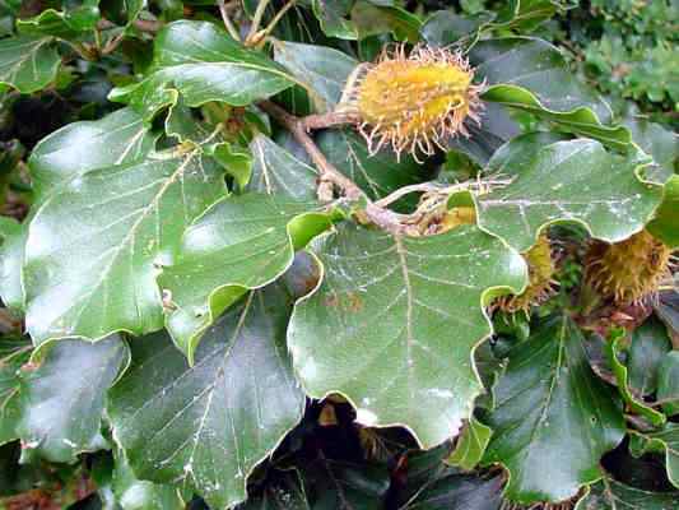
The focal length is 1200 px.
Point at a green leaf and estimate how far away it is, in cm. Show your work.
Location: (400, 324)
Endpoints: (314, 395), (497, 240)
Apparent size = sqrt((497 - 314)**2 + (395 - 240)**2) = 240 px
True size ~ 4.5 cm
Distance = focal length * true size / apparent size = 1200 * 4.5 / 240 = 22.5 cm
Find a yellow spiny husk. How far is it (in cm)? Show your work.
Location: (414, 100)
Endpoints: (353, 112), (480, 87)
Apparent size = sqrt((480 - 353)**2 + (112 - 87)**2) = 129 px
True size ~ 2.9 cm
Distance = focal length * true size / apparent size = 1200 * 2.9 / 129 = 27.0 cm
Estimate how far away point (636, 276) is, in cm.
28.9
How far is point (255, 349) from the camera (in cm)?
25.8
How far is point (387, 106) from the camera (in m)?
0.267
